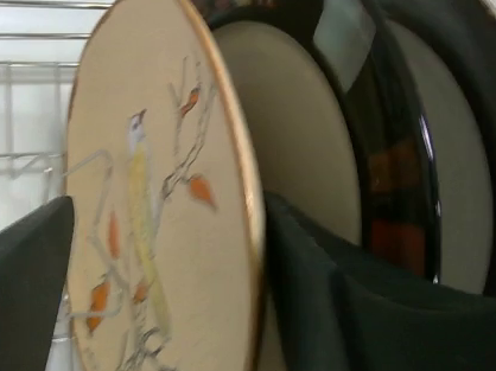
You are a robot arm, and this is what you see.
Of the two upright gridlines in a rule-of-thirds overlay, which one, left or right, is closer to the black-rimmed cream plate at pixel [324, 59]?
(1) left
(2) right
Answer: (2) right
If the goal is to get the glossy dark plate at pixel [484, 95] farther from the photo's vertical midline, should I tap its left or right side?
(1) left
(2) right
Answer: (1) left
